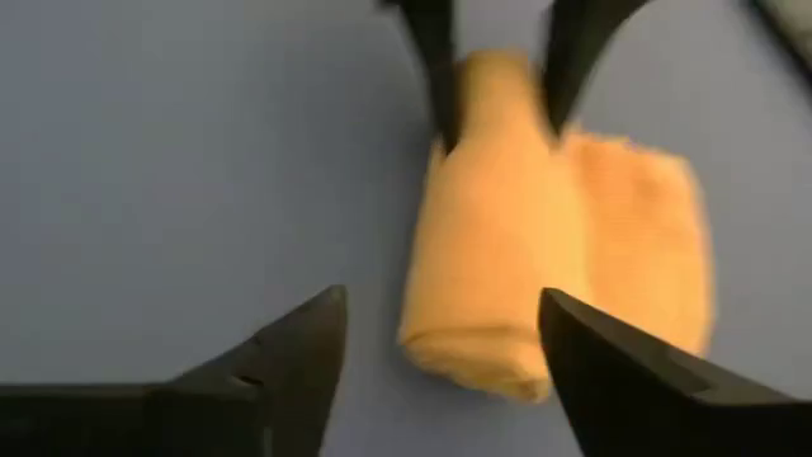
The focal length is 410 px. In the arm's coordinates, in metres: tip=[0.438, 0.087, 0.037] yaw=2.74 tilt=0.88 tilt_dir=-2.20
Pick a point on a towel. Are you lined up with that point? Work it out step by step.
Towel: pixel (530, 226)
Going straight down, the gripper lands at: (424, 320)
Offset right in the picture ≈ 0.037 m
Offset up in the picture ≈ 0.033 m
Picture right, in the arm's axes = (cos(yaw), sin(yaw)) = (cos(2.74), sin(2.74)) = (-0.920, 0.391)
Picture up, in the arm's axes = (-sin(yaw), cos(yaw)) = (-0.391, -0.920)
Move = offset right * picture right + offset up * picture up = 0.037 * (-0.920, 0.391) + 0.033 * (-0.391, -0.920) = (-0.047, -0.016) m
Goal = tip + move = (0.438, 0.087) + (-0.047, -0.016) = (0.391, 0.071) m
Distance to move = sqrt((-0.047)^2 + (-0.016)^2) = 0.050 m
Lined up (within 0.02 m)? 0.050 >= 0.02, so no
